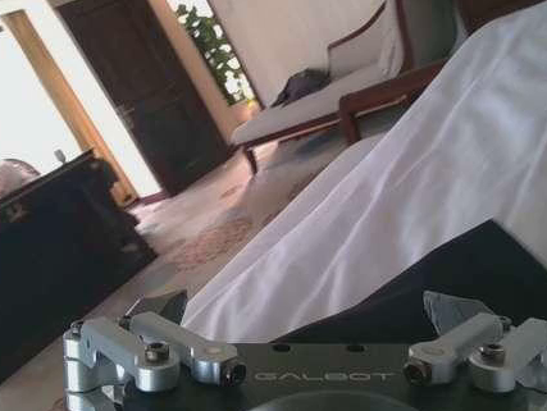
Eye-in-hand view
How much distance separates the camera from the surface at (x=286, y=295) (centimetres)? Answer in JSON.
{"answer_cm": 54.9}

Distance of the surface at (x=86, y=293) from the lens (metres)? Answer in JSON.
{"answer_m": 3.079}

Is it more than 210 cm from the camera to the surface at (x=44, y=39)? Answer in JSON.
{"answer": true}

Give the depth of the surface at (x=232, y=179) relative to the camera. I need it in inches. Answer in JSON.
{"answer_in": 169.3}

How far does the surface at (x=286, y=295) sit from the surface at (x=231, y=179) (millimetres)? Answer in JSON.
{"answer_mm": 3811}

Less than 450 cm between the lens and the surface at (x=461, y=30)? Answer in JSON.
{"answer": true}

